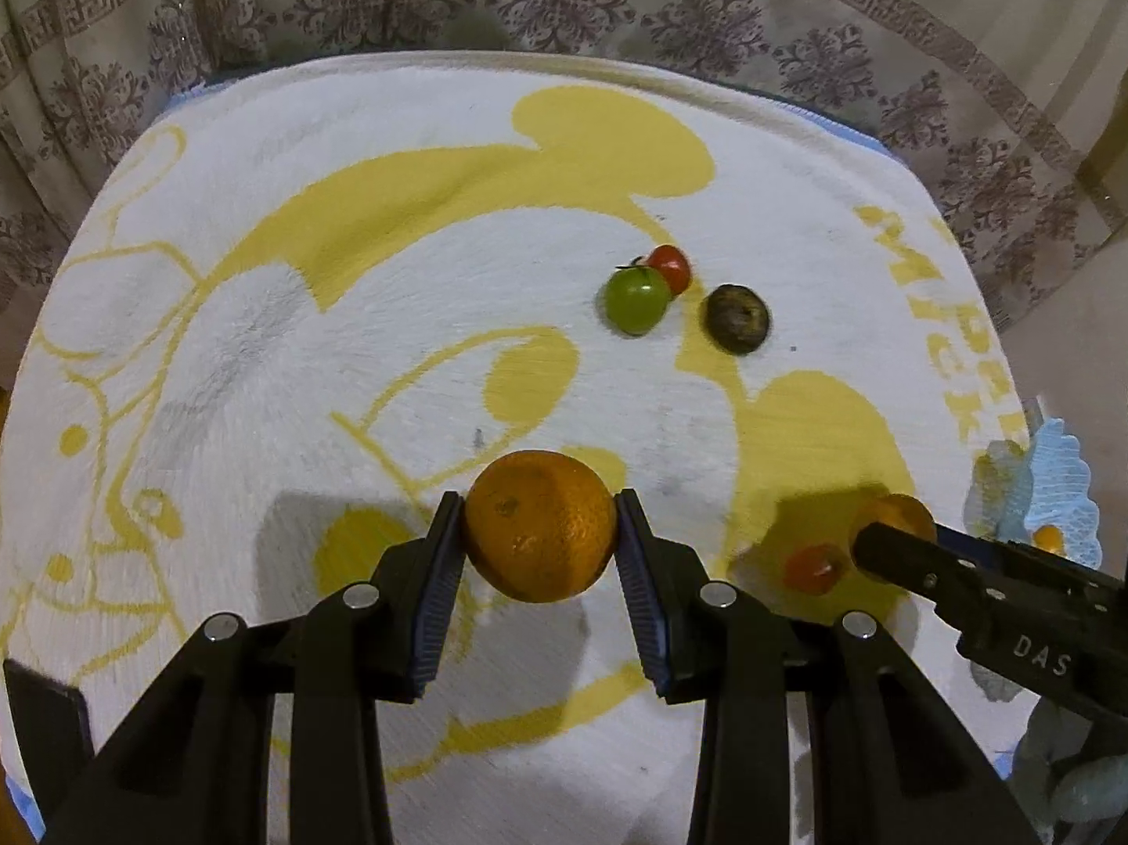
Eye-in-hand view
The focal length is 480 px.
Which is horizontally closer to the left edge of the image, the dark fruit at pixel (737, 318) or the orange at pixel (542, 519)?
the orange

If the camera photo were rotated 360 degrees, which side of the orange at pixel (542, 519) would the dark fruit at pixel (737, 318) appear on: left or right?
right

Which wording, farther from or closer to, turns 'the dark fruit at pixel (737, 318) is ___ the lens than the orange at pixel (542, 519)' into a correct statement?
farther from

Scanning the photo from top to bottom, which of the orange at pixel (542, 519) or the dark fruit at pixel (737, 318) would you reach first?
the dark fruit

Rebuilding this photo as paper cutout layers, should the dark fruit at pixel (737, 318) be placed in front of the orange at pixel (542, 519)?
no

